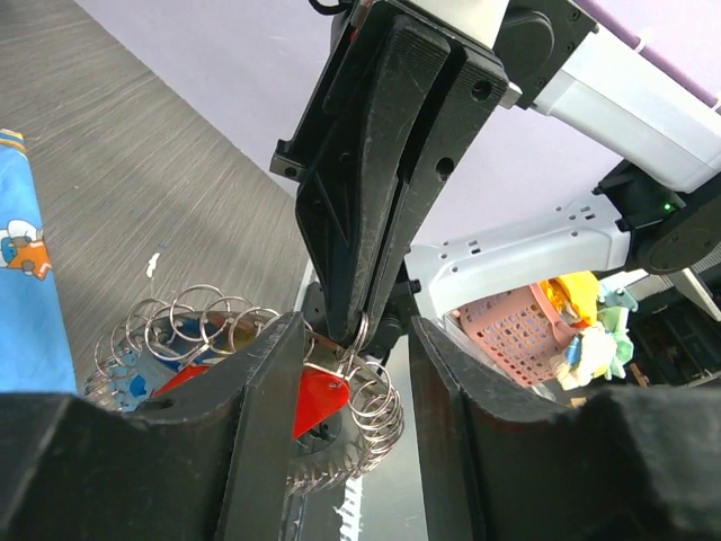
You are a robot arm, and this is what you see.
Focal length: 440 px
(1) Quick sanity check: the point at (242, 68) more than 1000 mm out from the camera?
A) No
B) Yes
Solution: A)
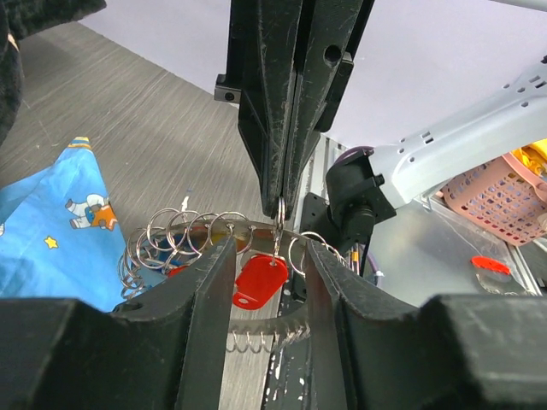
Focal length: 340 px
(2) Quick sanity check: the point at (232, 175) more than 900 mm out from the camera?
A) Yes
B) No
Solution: B)
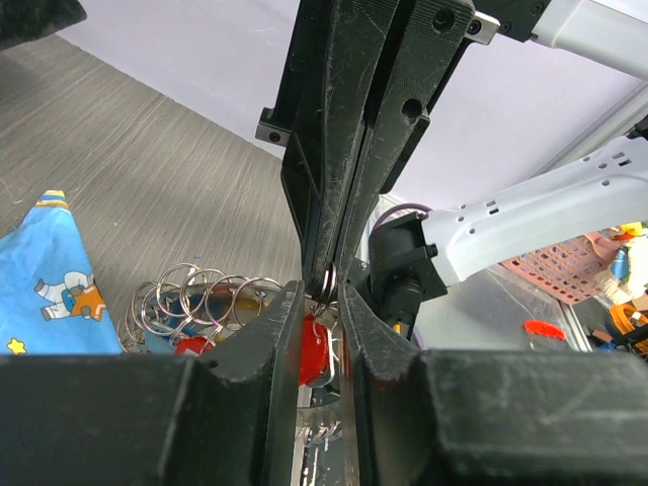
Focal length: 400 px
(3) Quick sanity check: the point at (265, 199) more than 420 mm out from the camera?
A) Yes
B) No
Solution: A)
